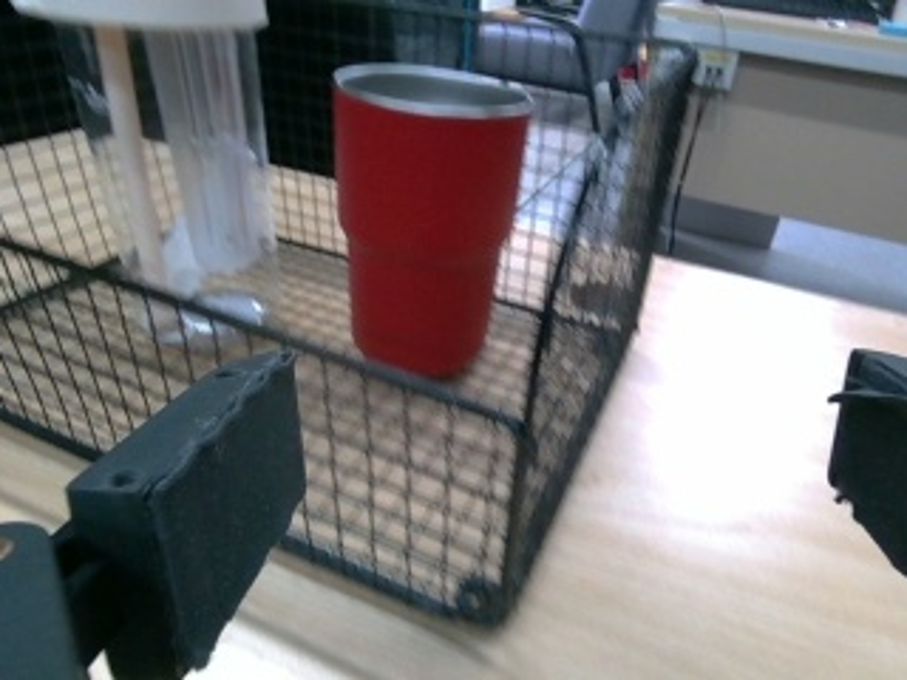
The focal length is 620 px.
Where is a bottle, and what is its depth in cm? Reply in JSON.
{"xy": [188, 157], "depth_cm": 26.0}
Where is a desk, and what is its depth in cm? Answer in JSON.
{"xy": [891, 128], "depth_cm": 131.4}
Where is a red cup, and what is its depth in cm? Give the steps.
Pixel: (429, 213)
Edges: (341, 222), (511, 222)
Size in the image = 511 − 341 = 170 px
Physical size ≈ 7.5 cm
Depth = focal length × physical size ÷ size in the image = 620 × 7.5 ÷ 170 = 27.4 cm
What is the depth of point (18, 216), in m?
0.45
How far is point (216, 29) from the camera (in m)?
0.24
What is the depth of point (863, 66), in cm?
126.1
